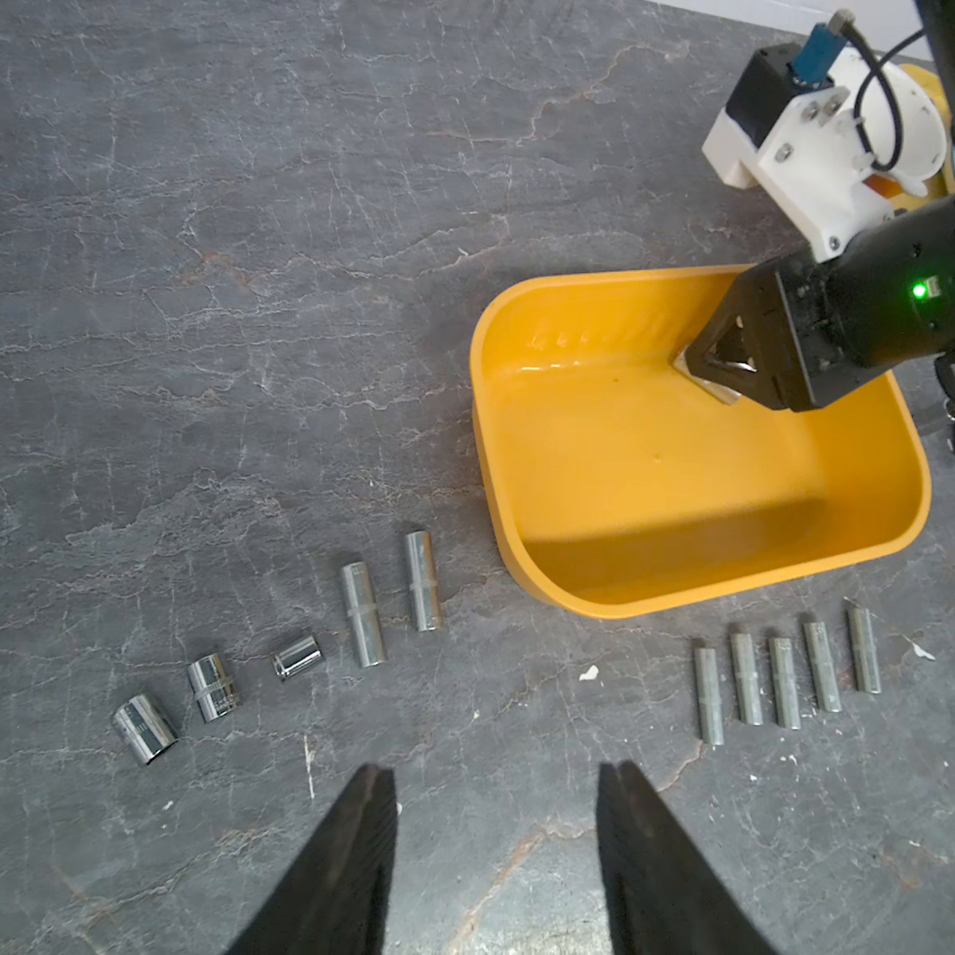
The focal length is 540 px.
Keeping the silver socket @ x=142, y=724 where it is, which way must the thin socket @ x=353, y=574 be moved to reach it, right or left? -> left
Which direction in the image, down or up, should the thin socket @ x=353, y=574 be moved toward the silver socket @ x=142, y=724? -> down
